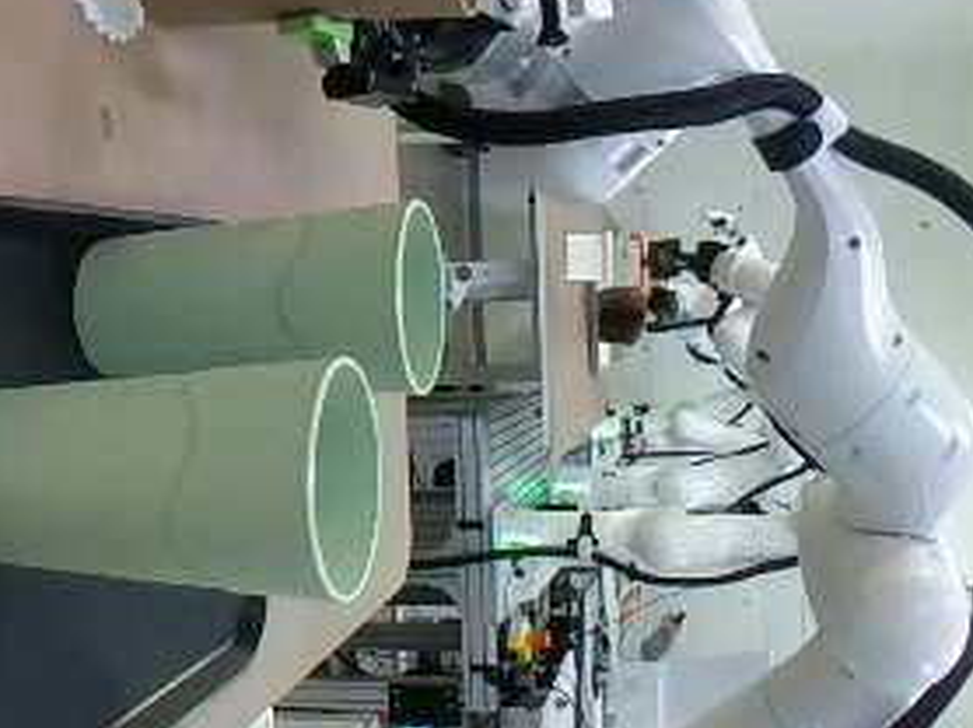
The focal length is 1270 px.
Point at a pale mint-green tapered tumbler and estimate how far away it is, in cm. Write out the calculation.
Location: (236, 474)
Edges: (157, 379), (157, 579)
Apparent size = 579 − 379 = 200 px
Physical size ≈ 7.0 cm
Distance = focal length × physical size / apparent size = 1270 × 7.0 / 200 = 44.5 cm
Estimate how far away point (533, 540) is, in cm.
274.4
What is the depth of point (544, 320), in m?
2.46
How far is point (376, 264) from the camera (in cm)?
51.9
